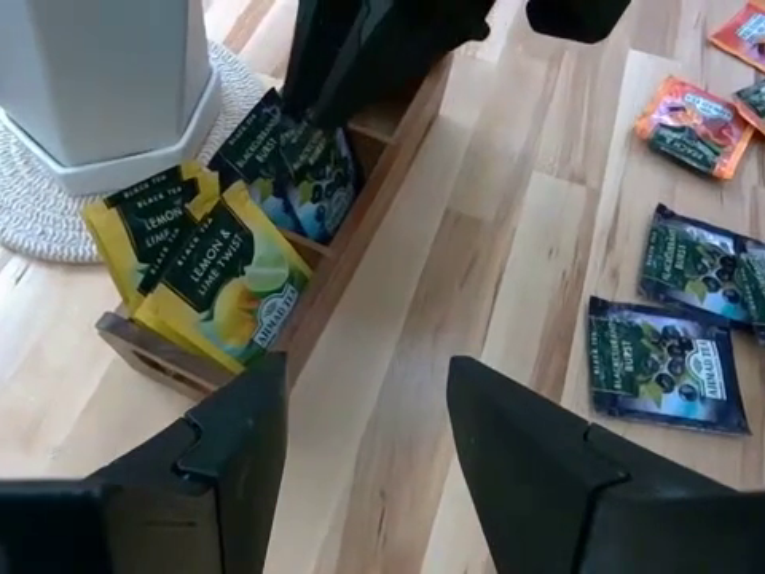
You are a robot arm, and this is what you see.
gripper has to go left to reach the dark blue blackcurrant tea sachet seen at <663, 364>? Yes or no?
No
Measured only along the gripper's pointing direction, how far away from the fingertips is the yellow sachet seen at <223, 297> in mm? Tell me briefly.
108 mm.
Give the lateral move that would center the gripper on the yellow sachet seen at <223, 297>. (Unit: mm) Tell me briefly.
56 mm left, approximately.
